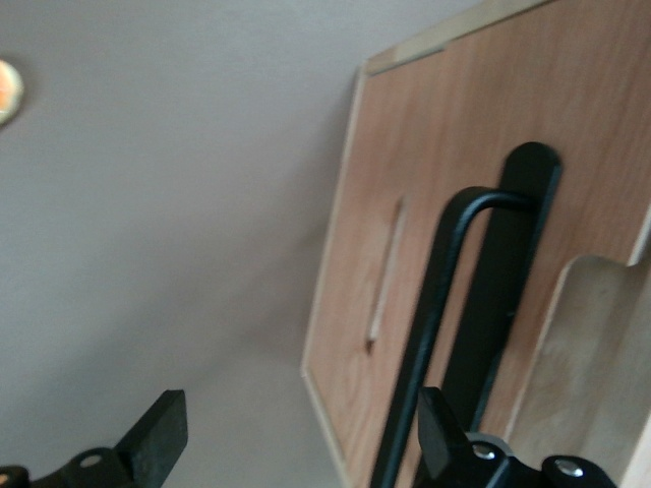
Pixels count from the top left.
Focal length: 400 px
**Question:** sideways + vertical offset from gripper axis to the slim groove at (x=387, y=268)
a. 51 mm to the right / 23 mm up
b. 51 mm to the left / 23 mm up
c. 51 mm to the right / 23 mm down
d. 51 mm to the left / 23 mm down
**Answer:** a.

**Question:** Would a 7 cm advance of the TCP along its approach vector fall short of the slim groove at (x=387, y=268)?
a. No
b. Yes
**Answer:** b.

